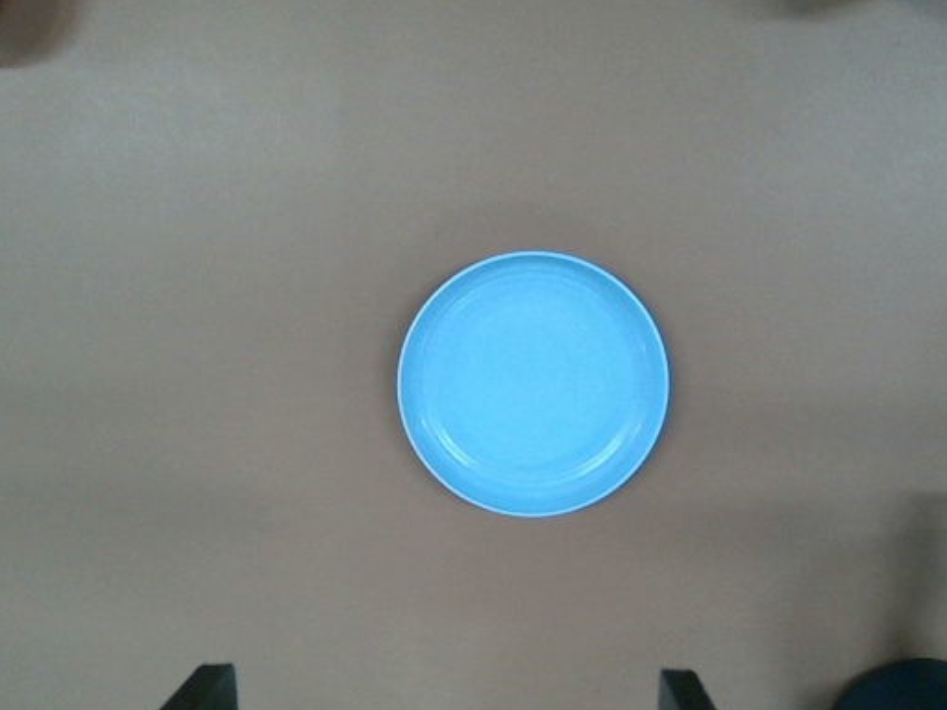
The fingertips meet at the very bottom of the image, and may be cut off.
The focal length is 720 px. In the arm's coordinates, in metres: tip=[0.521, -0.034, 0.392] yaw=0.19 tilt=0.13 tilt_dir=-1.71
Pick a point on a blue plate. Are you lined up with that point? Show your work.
Blue plate: at (535, 383)
Where the gripper would land: (504, 382)
Gap right in the image ≈ 0.023 m
Gap up in the image ≈ 0.000 m
Image right, in the arm's axes = (cos(yaw), sin(yaw)) = (cos(0.19), sin(0.19)) = (0.982, 0.189)
Image up, in the arm's axes = (-sin(yaw), cos(yaw)) = (-0.189, 0.982)
Move = gap right × image right + gap up × image up = 0.023 × (0.982, 0.189) + 0.000 × (-0.189, 0.982) = (0.023, 0.004) m
Goal = tip + move = (0.521, -0.034) + (0.023, 0.004) = (0.544, -0.030) m
Distance to move = √(0.023² + 0.004²) = 0.023 m
Lined up (within 0.02 m)? 0.023 ≥ 0.02, so no
